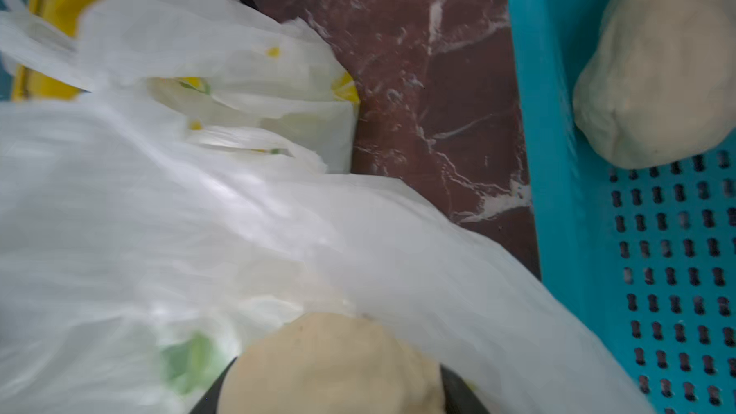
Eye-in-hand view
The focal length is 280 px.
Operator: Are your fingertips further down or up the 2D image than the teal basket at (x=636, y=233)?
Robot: Down
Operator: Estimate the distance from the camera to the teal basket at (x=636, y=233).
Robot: 17.3 cm
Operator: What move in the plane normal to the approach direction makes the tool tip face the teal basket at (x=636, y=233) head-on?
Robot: Right 18.7 cm and up 0.0 cm
